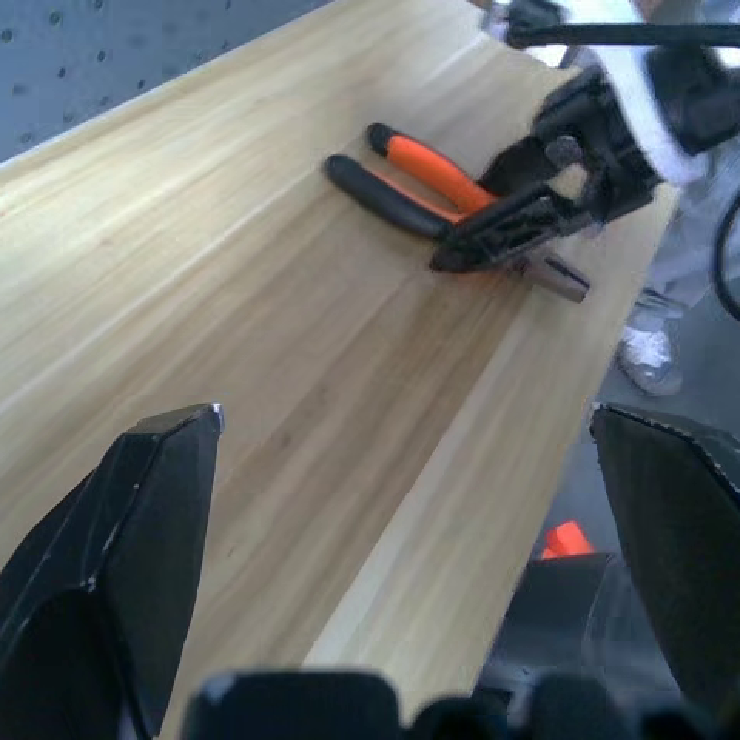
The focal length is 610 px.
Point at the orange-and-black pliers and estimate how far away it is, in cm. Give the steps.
Location: (375, 191)
Endpoints: (326, 165), (551, 250)
Apparent size = sqrt((551 - 326)**2 + (250 - 165)**2) = 241 px
Actual size ~ 12.7 cm
Distance = focal length * actual size / apparent size = 610 * 12.7 / 241 = 32.1 cm
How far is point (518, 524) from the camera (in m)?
0.243
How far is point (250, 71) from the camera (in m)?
0.364
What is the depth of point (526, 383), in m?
0.285
